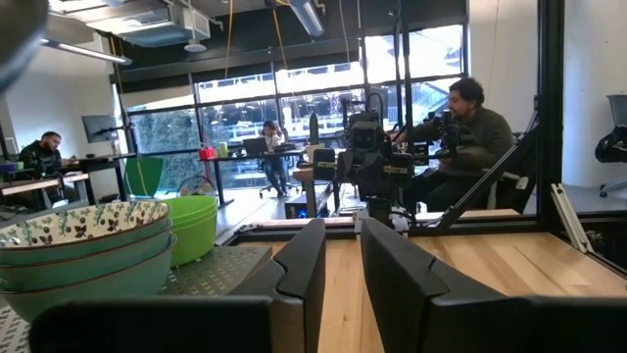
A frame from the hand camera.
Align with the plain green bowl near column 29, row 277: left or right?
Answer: left
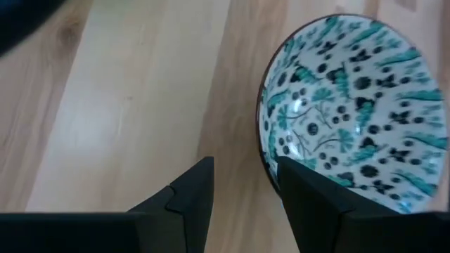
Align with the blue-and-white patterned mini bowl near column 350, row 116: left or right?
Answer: right
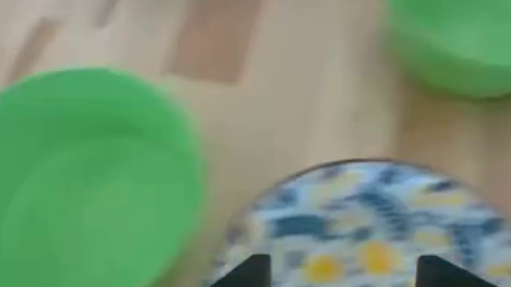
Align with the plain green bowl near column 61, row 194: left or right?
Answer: left
